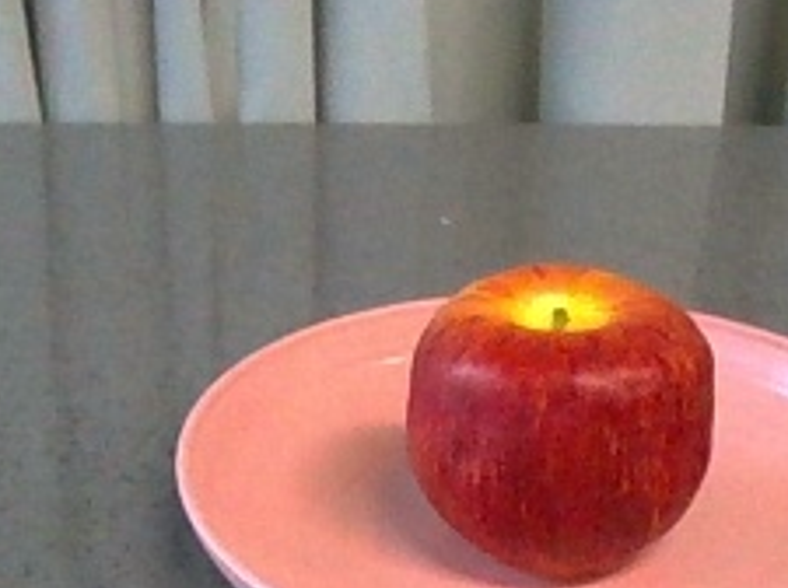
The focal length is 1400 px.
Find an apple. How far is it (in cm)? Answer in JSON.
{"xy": [565, 379], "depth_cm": 29.7}
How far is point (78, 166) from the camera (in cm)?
64.1
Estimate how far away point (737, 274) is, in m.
0.535
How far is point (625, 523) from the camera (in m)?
0.313
